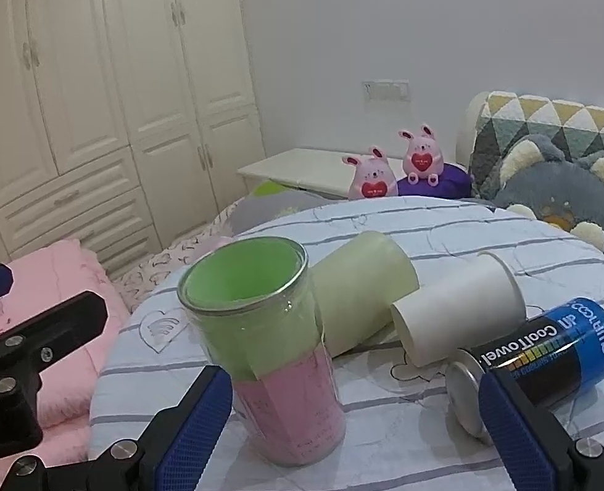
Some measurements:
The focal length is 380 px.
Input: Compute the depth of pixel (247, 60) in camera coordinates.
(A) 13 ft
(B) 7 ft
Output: B
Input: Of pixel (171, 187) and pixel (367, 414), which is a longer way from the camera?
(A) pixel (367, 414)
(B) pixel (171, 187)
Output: B
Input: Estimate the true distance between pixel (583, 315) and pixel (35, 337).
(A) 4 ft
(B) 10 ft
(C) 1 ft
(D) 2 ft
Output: C
